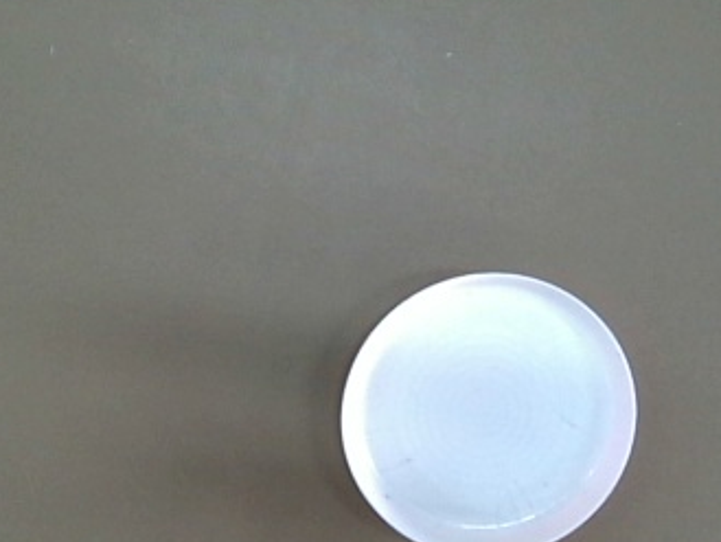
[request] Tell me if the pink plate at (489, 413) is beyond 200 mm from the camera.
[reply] yes
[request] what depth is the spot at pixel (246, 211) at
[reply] Depth: 537 mm.
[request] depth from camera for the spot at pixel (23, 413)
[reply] About 542 mm.
